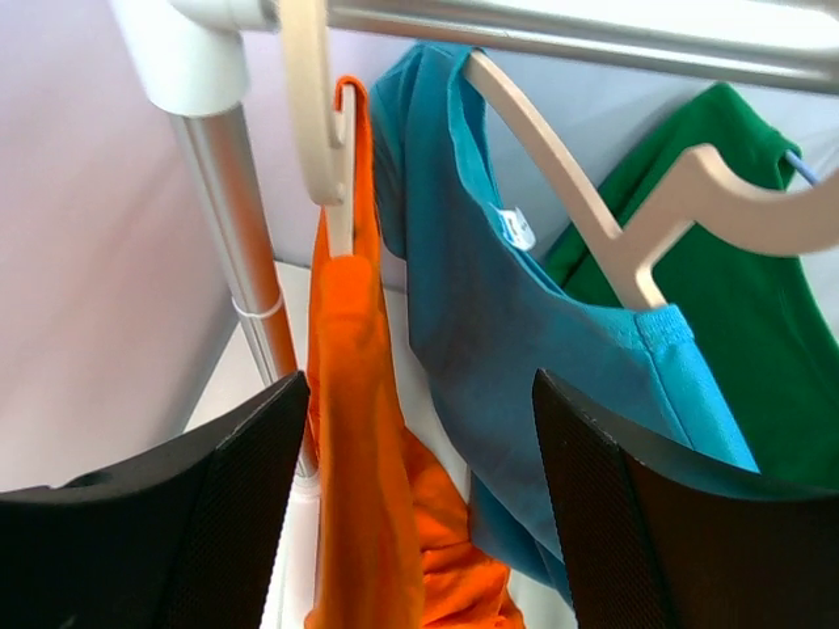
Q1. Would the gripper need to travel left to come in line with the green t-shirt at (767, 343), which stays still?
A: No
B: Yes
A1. A

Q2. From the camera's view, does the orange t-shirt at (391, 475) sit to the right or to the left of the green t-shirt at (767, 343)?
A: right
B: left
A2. B

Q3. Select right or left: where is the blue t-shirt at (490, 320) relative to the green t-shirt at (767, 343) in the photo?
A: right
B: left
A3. B

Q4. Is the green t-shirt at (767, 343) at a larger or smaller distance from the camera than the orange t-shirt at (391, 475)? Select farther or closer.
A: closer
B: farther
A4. B

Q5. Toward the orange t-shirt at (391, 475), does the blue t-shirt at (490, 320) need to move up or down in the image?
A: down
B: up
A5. A

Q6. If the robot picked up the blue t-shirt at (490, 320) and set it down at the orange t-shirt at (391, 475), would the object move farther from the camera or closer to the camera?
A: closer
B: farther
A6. A

